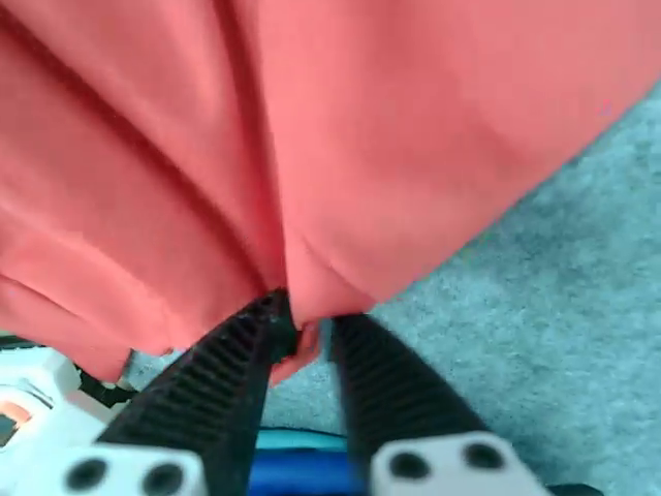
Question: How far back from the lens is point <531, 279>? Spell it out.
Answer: Fourteen centimetres

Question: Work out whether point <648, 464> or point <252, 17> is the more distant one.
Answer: Point <648, 464>

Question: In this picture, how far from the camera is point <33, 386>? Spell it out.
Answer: Twenty-four centimetres

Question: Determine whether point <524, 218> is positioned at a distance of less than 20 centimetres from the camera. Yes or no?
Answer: Yes

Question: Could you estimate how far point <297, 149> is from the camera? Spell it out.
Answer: Twelve centimetres

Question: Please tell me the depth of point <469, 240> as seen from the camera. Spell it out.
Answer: Thirteen centimetres

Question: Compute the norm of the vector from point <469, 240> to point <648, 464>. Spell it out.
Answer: Fourteen centimetres

